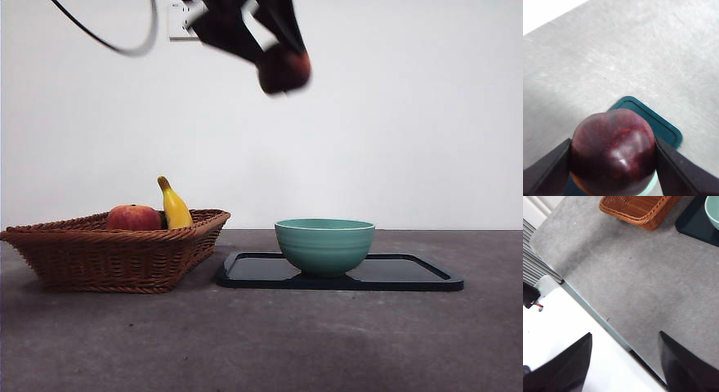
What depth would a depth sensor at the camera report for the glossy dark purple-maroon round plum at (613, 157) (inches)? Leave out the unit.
4
